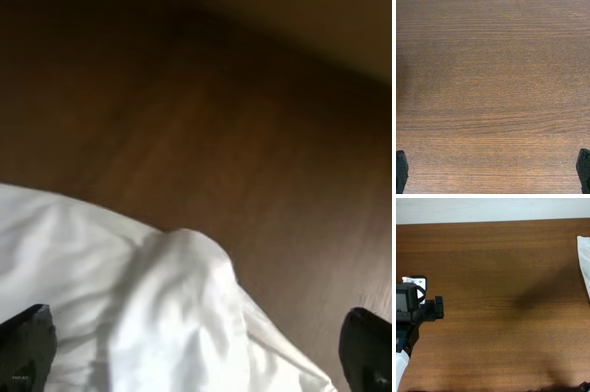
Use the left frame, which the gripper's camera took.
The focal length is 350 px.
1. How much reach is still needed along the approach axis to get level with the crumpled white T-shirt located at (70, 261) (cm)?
13.3
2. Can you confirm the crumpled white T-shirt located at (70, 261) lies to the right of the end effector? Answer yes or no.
No
